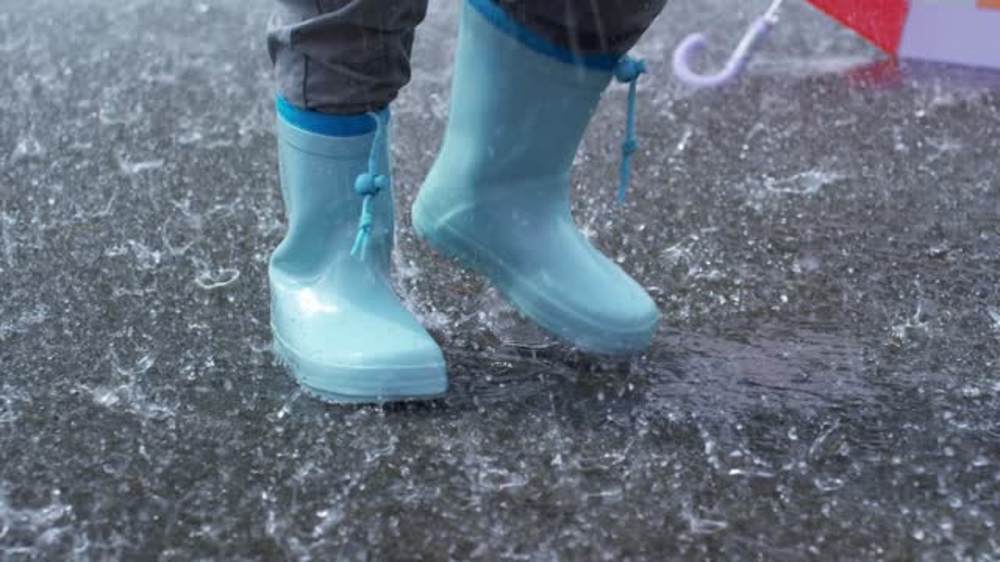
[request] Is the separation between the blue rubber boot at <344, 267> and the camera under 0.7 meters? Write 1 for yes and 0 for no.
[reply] 0
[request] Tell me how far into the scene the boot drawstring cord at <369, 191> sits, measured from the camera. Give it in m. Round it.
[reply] approximately 1.4 meters
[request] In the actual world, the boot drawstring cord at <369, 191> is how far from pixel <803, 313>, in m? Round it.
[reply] approximately 0.4 meters
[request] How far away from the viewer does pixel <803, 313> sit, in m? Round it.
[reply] approximately 1.6 meters
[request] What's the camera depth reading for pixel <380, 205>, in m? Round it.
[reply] approximately 1.4 meters
